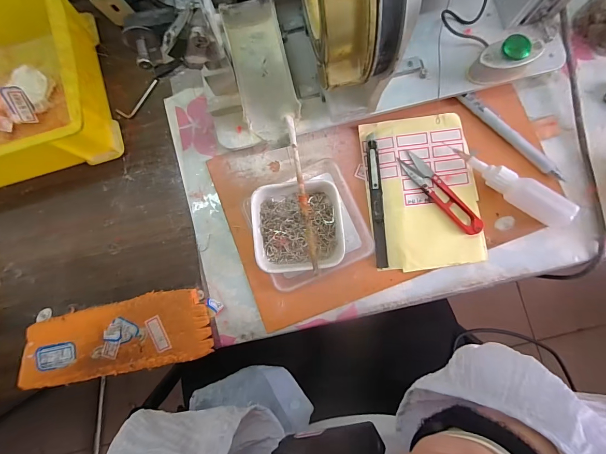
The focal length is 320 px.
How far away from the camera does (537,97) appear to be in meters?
0.329

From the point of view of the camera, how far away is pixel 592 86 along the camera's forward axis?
0.326m

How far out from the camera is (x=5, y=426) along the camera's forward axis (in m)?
0.691

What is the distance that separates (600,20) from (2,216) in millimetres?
650

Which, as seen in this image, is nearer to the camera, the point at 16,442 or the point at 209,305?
the point at 209,305

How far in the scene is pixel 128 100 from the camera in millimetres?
352

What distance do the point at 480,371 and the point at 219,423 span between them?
0.182 m

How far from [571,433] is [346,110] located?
0.882 ft

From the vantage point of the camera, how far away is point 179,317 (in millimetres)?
313

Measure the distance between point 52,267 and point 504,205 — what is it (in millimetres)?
473

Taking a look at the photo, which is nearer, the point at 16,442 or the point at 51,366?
the point at 51,366

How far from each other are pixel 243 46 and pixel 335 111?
12.7 centimetres

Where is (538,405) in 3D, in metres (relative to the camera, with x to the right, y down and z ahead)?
(0.132, 0.100, 0.180)

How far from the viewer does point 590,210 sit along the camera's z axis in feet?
1.033

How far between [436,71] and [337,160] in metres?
0.128

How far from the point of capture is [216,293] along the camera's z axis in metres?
0.326

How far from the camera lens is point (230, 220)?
33.2cm

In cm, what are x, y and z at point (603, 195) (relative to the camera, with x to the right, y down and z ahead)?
(29.4, -3.1, 31.4)

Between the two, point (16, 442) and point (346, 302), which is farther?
point (16, 442)

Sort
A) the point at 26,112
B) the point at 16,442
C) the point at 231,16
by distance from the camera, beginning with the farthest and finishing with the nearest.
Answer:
the point at 16,442 → the point at 26,112 → the point at 231,16

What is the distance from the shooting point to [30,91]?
336 mm

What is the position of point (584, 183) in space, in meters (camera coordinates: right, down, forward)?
(0.278, -0.043, 0.317)

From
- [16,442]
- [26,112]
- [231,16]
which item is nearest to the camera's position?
[231,16]
